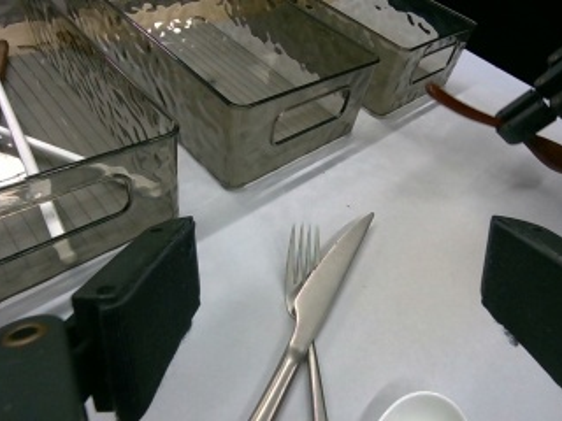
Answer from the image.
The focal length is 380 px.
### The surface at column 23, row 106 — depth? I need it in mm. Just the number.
317

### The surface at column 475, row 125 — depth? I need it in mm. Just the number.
416

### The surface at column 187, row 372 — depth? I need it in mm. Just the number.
204

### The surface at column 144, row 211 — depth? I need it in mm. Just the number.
237

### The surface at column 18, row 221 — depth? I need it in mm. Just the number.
245

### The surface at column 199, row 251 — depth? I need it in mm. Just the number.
255

